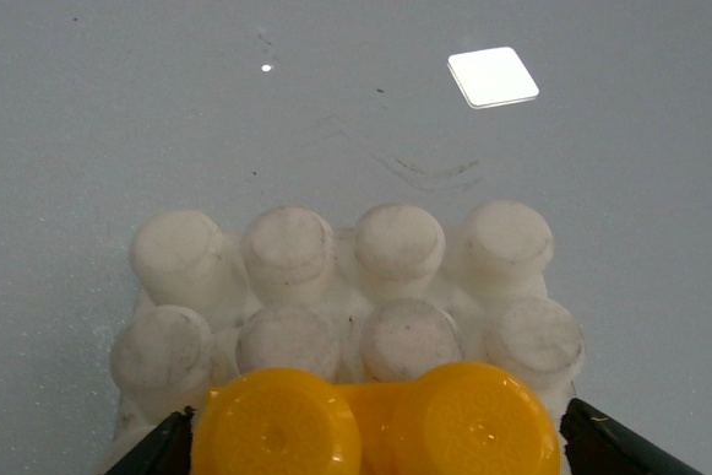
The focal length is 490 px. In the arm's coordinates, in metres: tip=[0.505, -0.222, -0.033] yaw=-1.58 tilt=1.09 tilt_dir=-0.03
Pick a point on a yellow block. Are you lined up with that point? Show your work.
Yellow block: at (371, 460)
Where the gripper would land if lowered straight down: (362, 405)
Offset right in the picture ≈ 0.000 m
Offset up in the picture ≈ -0.014 m
Picture right, in the arm's axes = (cos(yaw), sin(yaw)) = (cos(-1.58), sin(-1.58)) = (-0.009, -1.000)
Picture up, in the arm's axes = (-sin(yaw), cos(yaw)) = (1.000, -0.009)
Move = offset right × picture right + offset up × picture up = 0.000 × (-0.009, -1.000) + (-0.014) × (1.000, -0.009) = (-0.014, 0.000) m
Target = tip + move = (0.505, -0.222) + (-0.014, 0.000) = (0.491, -0.222) m
Length of the move = √((-0.014)² + 0.000²) = 0.014 m
Lined up (within 0.02 m)? 0.014 < 0.02, so yes
